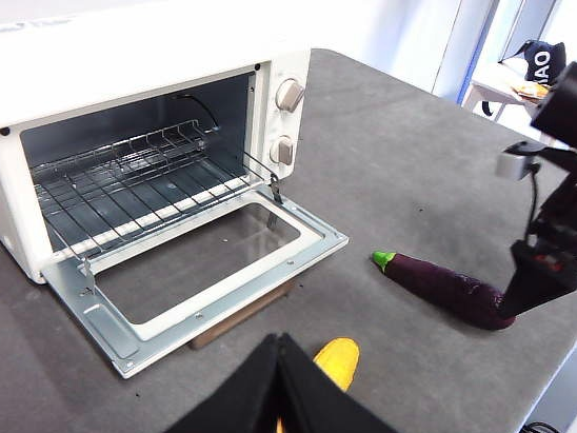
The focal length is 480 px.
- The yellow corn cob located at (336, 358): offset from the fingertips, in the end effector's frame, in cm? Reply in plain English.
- The TCP reaches the yellow corn cob located at (336, 358) after a tool-frame translation of 5.2 centimetres right, 17.0 centimetres down and 26.7 centimetres forward.
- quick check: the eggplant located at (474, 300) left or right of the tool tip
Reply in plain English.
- To grasp the eggplant located at (474, 300), the jaws have to slide right.
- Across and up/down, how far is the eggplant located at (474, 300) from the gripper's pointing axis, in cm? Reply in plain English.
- In the end effector's frame, pointing the fingers straight at the eggplant located at (474, 300) calls for a shift of 21.0 centimetres right and 15.7 centimetres down.
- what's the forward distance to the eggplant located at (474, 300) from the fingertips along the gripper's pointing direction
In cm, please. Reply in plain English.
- Counting only the direction the gripper points, the eggplant located at (474, 300) is ahead of the jaw tips by 36.0 centimetres.
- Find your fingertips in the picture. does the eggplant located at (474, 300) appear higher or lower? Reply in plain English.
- In the picture, the eggplant located at (474, 300) appears higher than the fingertips.
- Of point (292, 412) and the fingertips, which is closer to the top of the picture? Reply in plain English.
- The fingertips are closer to the top edge than point (292, 412).
